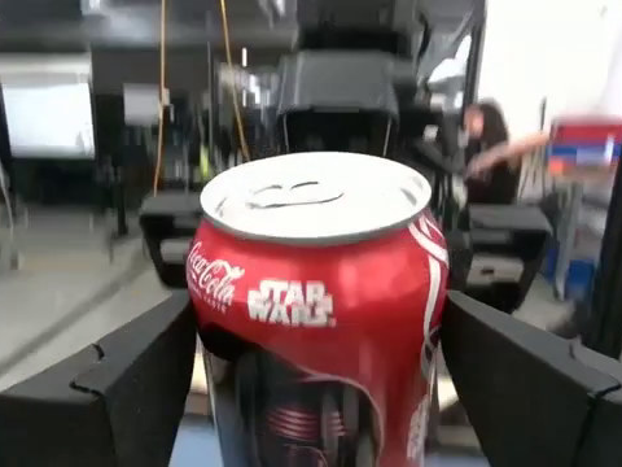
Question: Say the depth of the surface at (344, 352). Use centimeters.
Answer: About 8.1 cm from the camera.

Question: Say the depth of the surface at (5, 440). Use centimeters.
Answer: About 4.0 cm from the camera.

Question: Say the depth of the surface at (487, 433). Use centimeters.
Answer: About 8.8 cm from the camera.

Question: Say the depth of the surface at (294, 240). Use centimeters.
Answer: About 7.8 cm from the camera.

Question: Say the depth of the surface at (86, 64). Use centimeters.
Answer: About 367.2 cm from the camera.

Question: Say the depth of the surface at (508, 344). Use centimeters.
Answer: About 8.0 cm from the camera.

